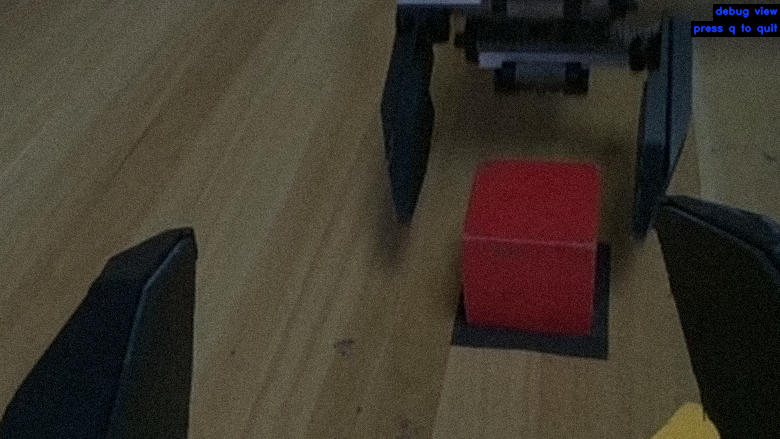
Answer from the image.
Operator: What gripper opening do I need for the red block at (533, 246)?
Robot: 39 millimeters.
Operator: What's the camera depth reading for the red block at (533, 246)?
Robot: 242 millimeters.
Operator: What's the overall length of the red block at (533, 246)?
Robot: 55 millimeters.
